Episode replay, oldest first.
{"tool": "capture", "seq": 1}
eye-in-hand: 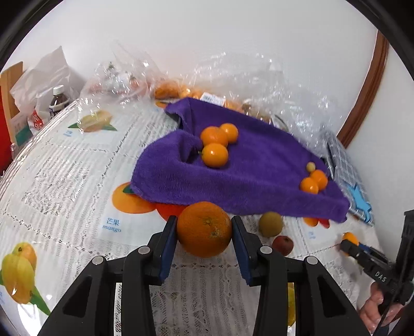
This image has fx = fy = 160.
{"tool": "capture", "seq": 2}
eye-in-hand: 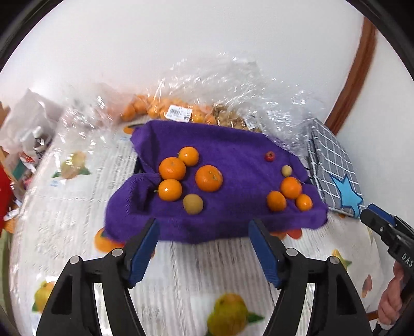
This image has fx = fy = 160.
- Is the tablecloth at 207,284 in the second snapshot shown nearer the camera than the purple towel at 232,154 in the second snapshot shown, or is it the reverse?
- the tablecloth
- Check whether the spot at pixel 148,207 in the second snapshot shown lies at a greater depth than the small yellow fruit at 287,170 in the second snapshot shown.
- nope
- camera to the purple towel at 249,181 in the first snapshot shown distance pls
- about 15.4 centimeters
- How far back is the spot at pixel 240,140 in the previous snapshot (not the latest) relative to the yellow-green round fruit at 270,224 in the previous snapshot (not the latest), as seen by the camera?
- about 13.5 centimeters
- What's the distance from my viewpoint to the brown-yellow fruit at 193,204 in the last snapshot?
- about 20.7 centimeters
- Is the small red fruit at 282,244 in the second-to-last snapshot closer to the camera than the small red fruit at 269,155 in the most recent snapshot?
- yep
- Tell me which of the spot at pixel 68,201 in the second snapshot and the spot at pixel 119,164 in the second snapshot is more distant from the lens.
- the spot at pixel 119,164 in the second snapshot
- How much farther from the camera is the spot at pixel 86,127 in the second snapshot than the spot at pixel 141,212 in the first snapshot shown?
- 10.0 centimeters
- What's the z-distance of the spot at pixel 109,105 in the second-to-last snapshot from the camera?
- about 21.3 centimeters
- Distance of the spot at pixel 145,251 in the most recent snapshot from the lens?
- about 8.1 centimeters
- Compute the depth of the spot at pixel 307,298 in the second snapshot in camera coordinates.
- about 15.6 centimeters
